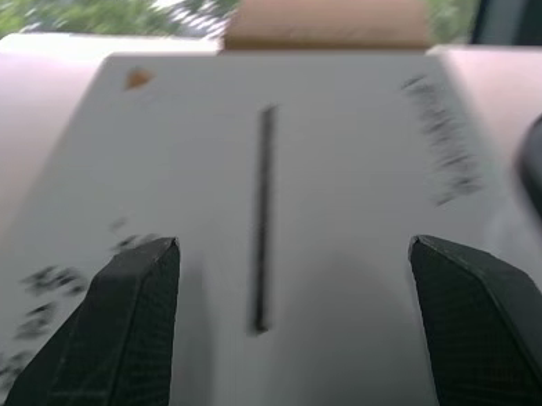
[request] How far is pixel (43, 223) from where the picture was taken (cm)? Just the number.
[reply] 13
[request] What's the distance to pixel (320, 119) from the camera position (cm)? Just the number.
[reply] 16
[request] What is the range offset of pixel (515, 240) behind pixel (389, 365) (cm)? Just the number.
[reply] 2
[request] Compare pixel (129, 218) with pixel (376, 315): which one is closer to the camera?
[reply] pixel (376, 315)
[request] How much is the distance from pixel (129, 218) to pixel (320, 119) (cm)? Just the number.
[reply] 6
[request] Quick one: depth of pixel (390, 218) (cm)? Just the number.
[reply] 13
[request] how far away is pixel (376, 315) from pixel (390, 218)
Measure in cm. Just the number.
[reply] 3
